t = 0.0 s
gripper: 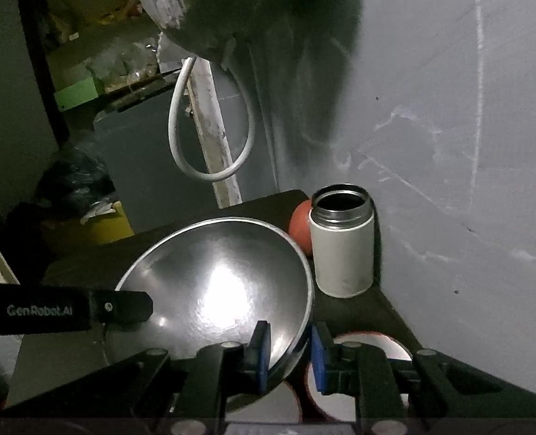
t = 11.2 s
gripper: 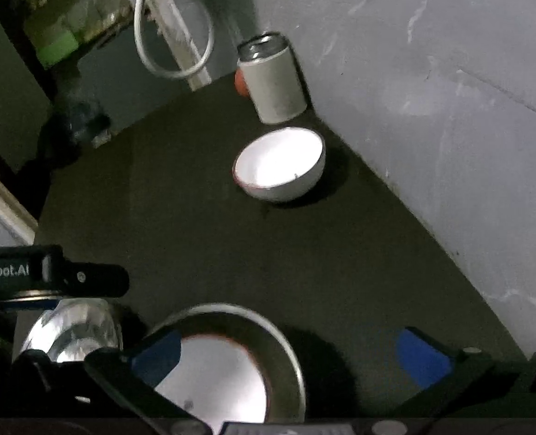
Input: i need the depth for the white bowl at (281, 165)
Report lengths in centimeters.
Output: 33.5 centimetres
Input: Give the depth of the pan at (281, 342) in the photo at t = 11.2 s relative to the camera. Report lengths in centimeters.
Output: 17.3 centimetres
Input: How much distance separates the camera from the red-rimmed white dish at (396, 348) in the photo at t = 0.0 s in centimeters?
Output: 24.8 centimetres
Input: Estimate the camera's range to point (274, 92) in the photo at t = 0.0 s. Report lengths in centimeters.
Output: 58.6 centimetres
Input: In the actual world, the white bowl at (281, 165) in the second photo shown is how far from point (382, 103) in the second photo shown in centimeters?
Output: 12.9 centimetres
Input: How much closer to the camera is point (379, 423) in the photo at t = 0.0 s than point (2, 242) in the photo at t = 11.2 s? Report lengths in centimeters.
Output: 84.1 centimetres
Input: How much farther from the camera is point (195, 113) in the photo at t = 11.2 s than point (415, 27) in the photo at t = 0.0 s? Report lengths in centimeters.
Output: 35.8 centimetres
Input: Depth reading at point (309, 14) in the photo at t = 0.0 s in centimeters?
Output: 33.4 centimetres
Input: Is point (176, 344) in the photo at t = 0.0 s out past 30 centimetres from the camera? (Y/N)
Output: N
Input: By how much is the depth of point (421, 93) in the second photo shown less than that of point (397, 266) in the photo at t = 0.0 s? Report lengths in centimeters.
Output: 13.2 centimetres
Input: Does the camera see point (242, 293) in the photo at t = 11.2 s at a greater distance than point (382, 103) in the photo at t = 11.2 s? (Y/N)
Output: Y
